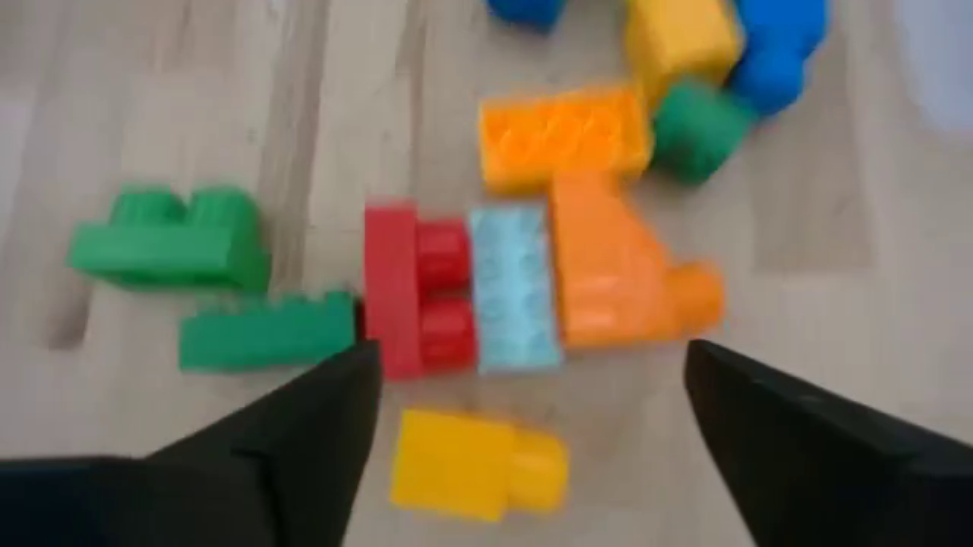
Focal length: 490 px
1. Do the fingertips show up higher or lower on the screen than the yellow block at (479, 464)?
higher
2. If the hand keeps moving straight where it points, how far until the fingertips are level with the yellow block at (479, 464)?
3.7 centimetres
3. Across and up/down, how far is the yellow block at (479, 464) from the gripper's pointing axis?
left by 1.5 centimetres, down by 6.2 centimetres
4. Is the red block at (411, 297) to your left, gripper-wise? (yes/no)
yes
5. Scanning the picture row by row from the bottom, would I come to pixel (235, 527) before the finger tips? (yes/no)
yes
